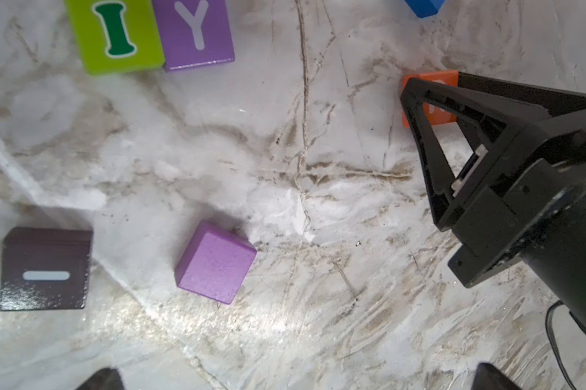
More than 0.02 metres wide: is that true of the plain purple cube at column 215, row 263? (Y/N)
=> Y
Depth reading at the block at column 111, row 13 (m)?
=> 0.128 metres.
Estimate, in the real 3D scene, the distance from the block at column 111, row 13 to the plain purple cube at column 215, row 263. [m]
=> My estimate is 0.107 metres.
